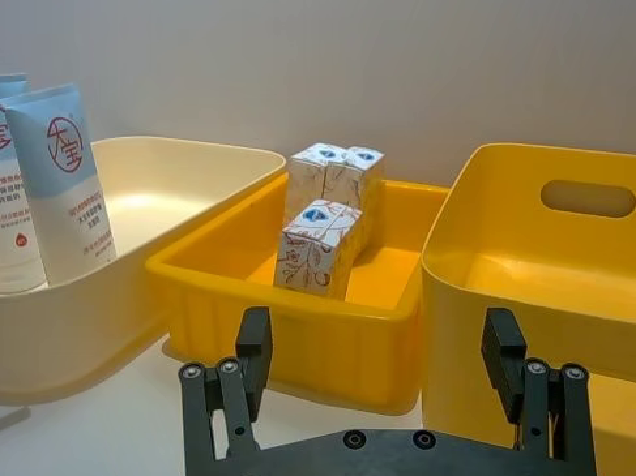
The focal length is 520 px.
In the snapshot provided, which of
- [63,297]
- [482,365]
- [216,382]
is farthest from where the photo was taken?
[63,297]

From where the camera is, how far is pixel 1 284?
44.2 centimetres

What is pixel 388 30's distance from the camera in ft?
1.558

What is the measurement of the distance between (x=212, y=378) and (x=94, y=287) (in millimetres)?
199

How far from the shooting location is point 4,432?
1.016ft

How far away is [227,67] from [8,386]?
1.230 feet

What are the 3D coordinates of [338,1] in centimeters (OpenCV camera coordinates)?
(2.0, -22.7, 48.3)

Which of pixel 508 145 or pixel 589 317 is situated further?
pixel 508 145

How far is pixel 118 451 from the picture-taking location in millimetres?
295

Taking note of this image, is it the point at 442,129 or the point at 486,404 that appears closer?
the point at 486,404

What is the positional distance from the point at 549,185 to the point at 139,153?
1.535 feet

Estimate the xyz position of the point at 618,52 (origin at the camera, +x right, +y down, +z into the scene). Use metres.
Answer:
(0.250, -0.155, 0.406)

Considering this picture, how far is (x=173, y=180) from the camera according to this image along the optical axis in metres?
0.634

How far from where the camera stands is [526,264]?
1.586 feet

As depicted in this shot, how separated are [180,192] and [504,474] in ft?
1.880

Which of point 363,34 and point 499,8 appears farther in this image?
point 363,34

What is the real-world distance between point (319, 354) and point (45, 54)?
0.569 metres

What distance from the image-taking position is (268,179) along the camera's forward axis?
1.625 ft

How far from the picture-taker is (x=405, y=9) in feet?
1.514

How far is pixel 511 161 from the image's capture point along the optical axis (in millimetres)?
461

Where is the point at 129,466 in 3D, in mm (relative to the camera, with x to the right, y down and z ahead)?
(-102, 124, 286)

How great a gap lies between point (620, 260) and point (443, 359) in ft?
0.987

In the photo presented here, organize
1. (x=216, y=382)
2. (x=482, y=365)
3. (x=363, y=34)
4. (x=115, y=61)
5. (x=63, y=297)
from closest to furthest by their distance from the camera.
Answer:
(x=216, y=382)
(x=482, y=365)
(x=63, y=297)
(x=363, y=34)
(x=115, y=61)
